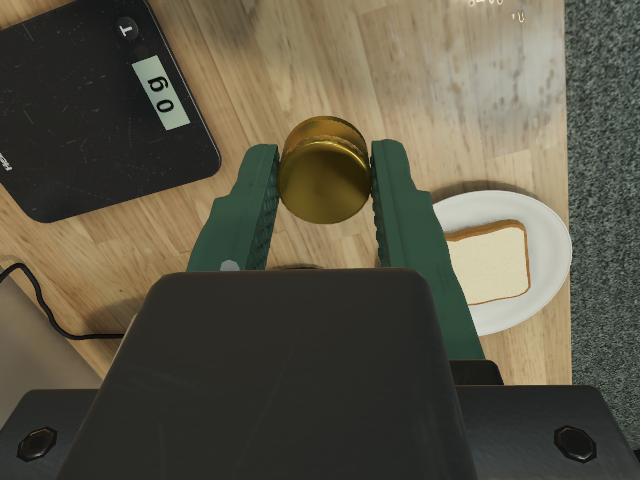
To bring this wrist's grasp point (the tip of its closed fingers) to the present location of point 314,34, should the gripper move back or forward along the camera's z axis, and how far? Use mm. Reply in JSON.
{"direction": "forward", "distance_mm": 217}

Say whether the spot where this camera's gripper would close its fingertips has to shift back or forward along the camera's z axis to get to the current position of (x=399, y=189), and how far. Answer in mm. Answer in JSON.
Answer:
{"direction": "back", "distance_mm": 38}

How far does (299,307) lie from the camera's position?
46mm

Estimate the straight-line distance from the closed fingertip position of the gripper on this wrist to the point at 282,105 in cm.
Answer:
27.1

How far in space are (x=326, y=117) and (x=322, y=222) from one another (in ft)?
0.119

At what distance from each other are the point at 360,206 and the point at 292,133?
0.113ft

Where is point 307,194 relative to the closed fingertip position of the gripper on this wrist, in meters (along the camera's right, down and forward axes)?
(-0.006, 0.013, -0.014)

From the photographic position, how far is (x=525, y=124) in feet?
1.383

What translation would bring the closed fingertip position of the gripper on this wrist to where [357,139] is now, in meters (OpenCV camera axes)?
(0.011, -0.006, -0.013)

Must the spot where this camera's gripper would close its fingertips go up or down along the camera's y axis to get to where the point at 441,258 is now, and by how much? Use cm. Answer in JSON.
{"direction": "down", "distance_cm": 3.2}

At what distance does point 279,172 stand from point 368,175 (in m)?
0.029

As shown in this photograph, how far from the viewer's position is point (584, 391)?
62 mm

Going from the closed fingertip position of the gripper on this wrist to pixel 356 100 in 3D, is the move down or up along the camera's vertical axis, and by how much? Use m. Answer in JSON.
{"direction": "up", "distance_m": 0.097}

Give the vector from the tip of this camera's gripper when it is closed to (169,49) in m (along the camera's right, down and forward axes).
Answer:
(-0.124, -0.128, 0.210)

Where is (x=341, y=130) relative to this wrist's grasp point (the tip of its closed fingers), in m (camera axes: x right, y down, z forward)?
(0.005, -0.008, -0.015)

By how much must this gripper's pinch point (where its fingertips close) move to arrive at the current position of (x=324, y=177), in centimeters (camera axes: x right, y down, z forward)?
(0.0, 0.7, -1.8)

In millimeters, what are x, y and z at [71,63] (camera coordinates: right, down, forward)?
(-207, -147, 384)

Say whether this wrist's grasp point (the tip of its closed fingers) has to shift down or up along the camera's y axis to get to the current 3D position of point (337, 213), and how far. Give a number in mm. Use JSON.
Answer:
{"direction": "down", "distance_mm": 19}

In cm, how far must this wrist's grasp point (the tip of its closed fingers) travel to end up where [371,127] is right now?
27.6

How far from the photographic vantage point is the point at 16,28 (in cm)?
37.0
